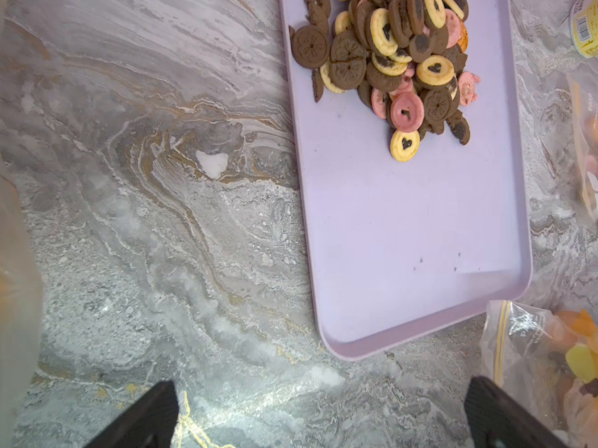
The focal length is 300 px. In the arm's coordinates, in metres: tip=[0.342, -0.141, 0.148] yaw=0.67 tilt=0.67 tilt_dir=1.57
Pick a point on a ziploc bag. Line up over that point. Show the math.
Ziploc bag: at (542, 350)
Spot straight below the gripper: (240, 305)
Gap right in the picture: about 0.279 m
Gap up in the picture: about -0.060 m
Picture right, in the arm's axes = (cos(yaw), sin(yaw)) = (cos(0.67), sin(0.67)) = (0.784, 0.621)
Picture up, in the arm's axes = (-sin(yaw), cos(yaw)) = (-0.621, 0.784)
Move = gap right * picture right + gap up * picture up = 0.279 * (0.784, 0.621) + (-0.060) * (-0.621, 0.784) = (0.256, 0.126) m
New position = tip + move = (0.342, -0.141) + (0.256, 0.126) = (0.598, -0.015) m
Distance to move = sqrt(0.256^2 + 0.126^2) = 0.285 m
Lined up to begin with (within 0.02 m)? 0.285 >= 0.02, so no
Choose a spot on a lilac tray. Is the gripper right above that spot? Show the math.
Lilac tray: at (417, 230)
Spot straight below the gripper: (240, 305)
Gap right in the picture: about 0.164 m
Gap up in the picture: about 0.050 m
Picture right, in the arm's axes = (cos(yaw), sin(yaw)) = (cos(0.67), sin(0.67)) = (0.784, 0.621)
Picture up, in the arm's axes = (-sin(yaw), cos(yaw)) = (-0.621, 0.784)
Move = gap right * picture right + gap up * picture up = 0.164 * (0.784, 0.621) + 0.050 * (-0.621, 0.784) = (0.098, 0.141) m
New position = tip + move = (0.342, -0.141) + (0.098, 0.141) = (0.440, 0.000) m
Distance to move = sqrt(0.098^2 + 0.141^2) = 0.172 m
Lined up (within 0.02 m)? 0.172 >= 0.02, so no
